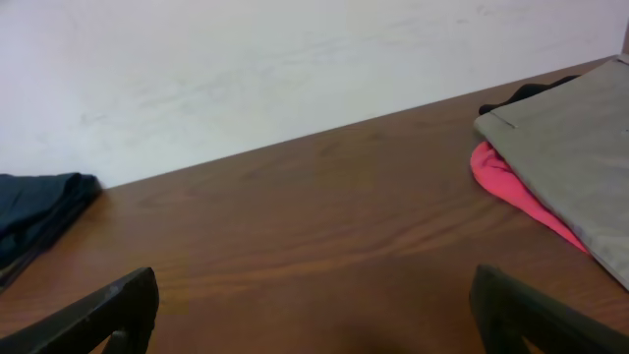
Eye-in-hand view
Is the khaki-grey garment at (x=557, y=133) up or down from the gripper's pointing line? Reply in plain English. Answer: To aim directly at the khaki-grey garment at (x=557, y=133), the end effector must shift, in its own frame, down.
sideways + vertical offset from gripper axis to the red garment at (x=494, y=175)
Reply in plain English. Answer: In the end effector's frame, pointing the fingers straight at the red garment at (x=494, y=175) calls for a shift of 20.6 centimetres to the right and 7.8 centimetres down.
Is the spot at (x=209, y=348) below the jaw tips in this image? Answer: Yes.
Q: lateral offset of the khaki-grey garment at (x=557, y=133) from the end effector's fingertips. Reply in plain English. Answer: For the khaki-grey garment at (x=557, y=133): 28.2 centimetres to the right.
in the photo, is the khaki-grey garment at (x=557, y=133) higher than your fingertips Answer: Yes.
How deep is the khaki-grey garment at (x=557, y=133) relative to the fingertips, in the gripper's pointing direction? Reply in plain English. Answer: Still 28.2 centimetres.
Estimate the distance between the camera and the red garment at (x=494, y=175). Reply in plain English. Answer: About 35.9 centimetres.
